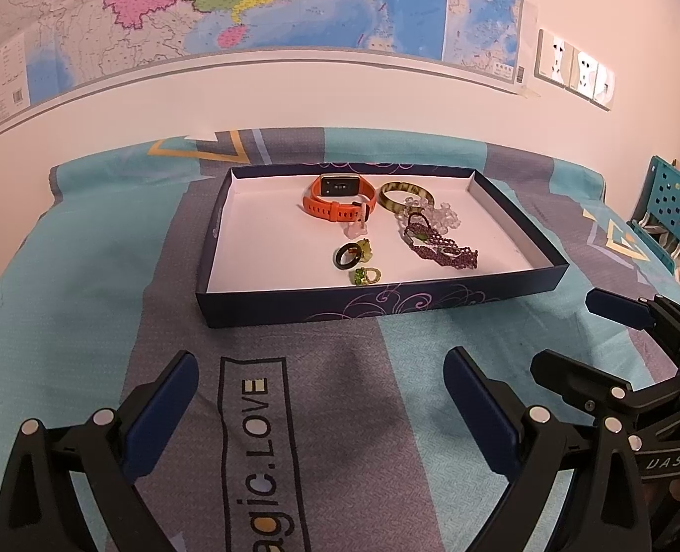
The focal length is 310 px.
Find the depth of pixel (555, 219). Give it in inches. Close to 13.2 in.
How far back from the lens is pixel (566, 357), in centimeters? Pixel (566, 357) sits about 10.6 cm away.
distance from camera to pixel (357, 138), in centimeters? 37.5 cm, roughly.
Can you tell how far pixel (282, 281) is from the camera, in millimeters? About 220 mm.
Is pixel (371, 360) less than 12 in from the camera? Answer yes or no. Yes.
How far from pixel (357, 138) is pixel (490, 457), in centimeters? About 38.6 cm.
